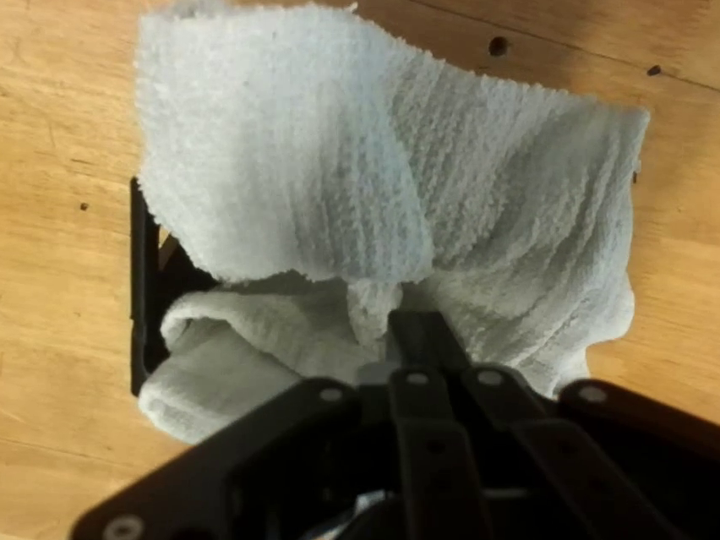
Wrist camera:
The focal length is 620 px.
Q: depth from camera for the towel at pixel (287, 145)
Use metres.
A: 0.158 metres.
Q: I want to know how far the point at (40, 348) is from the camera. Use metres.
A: 0.349 metres.
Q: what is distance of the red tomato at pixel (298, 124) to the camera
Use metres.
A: No red tomato in this image.
